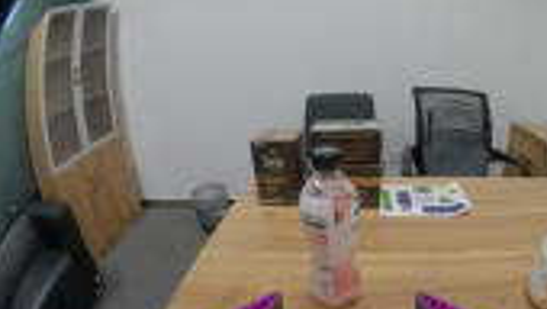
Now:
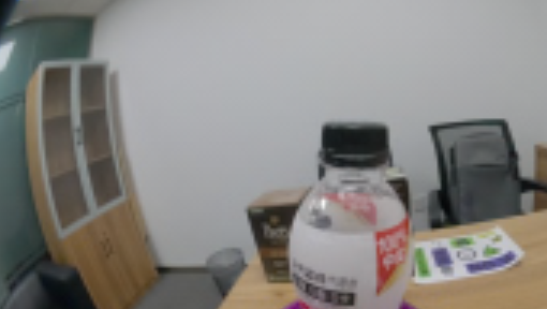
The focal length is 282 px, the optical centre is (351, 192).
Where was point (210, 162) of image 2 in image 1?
[202, 100]
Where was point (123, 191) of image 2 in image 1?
[115, 126]
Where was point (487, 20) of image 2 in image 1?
[486, 0]
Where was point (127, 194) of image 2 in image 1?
[118, 129]
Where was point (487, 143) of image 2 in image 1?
[465, 111]
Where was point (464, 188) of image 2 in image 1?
[437, 148]
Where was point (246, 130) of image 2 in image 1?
[240, 71]
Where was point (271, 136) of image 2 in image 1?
[264, 79]
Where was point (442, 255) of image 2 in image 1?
[404, 197]
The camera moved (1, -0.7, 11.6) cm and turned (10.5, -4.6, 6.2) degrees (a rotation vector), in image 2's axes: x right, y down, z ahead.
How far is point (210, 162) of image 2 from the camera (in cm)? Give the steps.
Same point in image 1: (202, 100)
Lens distortion: too large to triangulate
Estimated depth ~ 170.1 cm
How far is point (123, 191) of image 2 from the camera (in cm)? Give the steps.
Same point in image 1: (115, 126)
Lens distortion: too large to triangulate
Estimated depth ~ 165.1 cm
